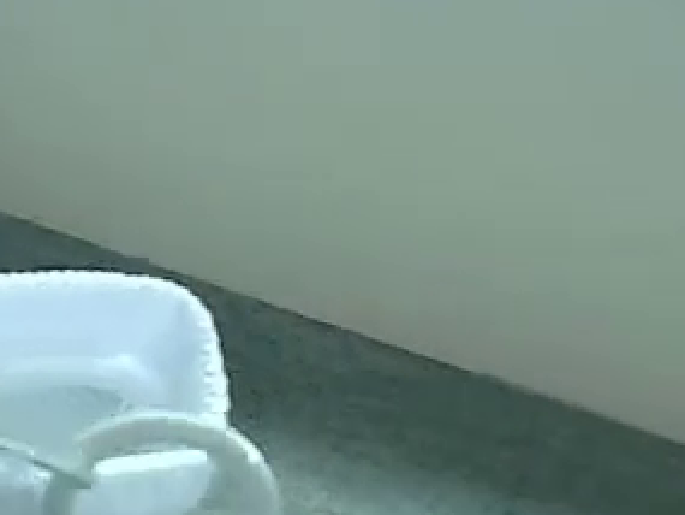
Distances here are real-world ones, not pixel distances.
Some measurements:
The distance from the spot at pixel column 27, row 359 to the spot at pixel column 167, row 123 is 390 millimetres.
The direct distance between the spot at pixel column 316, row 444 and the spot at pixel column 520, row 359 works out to 126 millimetres.
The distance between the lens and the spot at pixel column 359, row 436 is 459 millimetres.
